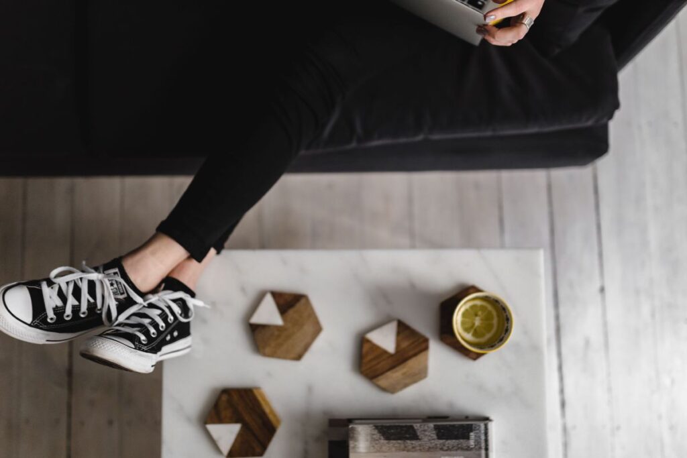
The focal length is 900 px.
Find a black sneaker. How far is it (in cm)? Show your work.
Location: (147, 330)
Edges: (96, 362), (198, 300)
Size in pixels = √((198 − 96)² + (362 − 300)²) = 119 px
Actual size ≈ 16.5 cm
Distance = focal length × actual size ÷ size in pixels = 900 × 16.5 ÷ 119 = 124.8 cm
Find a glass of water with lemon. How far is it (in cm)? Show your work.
Location: (483, 322)
Edges: (468, 295), (496, 349)
Size in pixels = √((496 − 468)² + (349 − 295)²) = 61 px
Actual size ≈ 8.9 cm
Distance = focal length × actual size ÷ size in pixels = 900 × 8.9 ÷ 61 = 131.3 cm
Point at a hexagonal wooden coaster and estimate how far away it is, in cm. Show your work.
Location: (394, 356)
Edges: (360, 371), (429, 342)
Size in pixels = √((429 − 360)² + (371 − 342)²) = 75 px
Actual size ≈ 11.1 cm
Distance = focal length × actual size ÷ size in pixels = 900 × 11.1 ÷ 75 = 133.2 cm
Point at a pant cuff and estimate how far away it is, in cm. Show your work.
Location: (184, 240)
Edges: (160, 223), (206, 255)
Size in pixels = √((206 − 160)² + (255 − 223)²) = 56 px
Actual size ≈ 7.8 cm
Distance = focal length × actual size ÷ size in pixels = 900 × 7.8 ÷ 56 = 125.4 cm
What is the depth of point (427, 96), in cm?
140.1
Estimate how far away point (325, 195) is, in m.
1.668
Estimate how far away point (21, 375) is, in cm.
157.8
